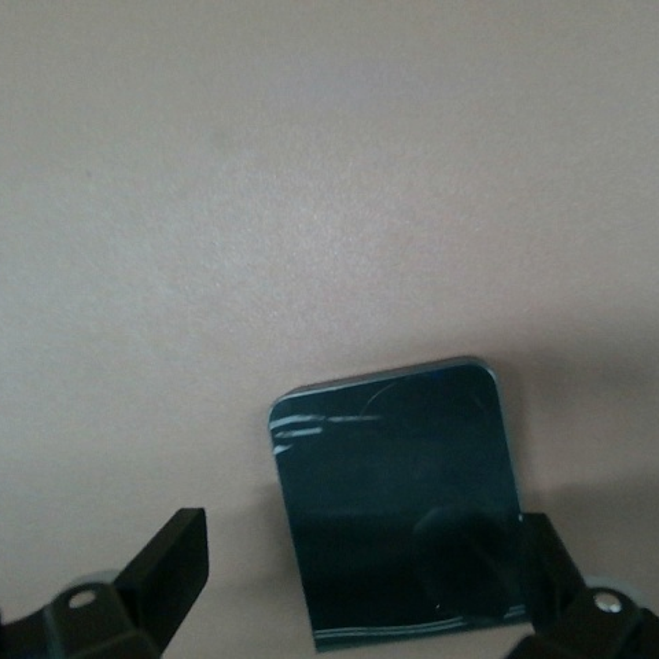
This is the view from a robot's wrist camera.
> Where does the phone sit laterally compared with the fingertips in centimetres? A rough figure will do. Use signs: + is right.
+1
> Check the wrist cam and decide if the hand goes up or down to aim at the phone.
up
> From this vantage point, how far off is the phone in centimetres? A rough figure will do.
16
